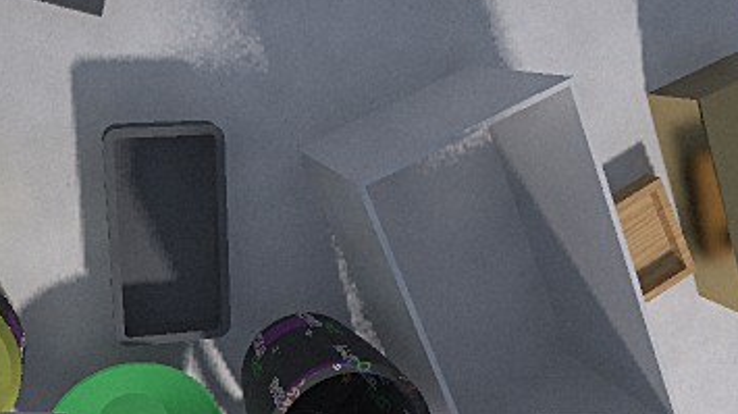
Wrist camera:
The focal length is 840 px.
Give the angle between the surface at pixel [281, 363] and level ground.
87°

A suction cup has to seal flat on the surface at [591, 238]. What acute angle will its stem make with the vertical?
90°

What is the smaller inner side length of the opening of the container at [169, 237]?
4.7 cm

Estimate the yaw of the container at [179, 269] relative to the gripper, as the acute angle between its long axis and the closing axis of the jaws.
89°

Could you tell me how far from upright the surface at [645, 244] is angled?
90°

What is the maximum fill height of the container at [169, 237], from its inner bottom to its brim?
1.6 cm

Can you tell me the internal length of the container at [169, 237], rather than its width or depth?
9.5 cm

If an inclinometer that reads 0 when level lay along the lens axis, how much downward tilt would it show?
68°

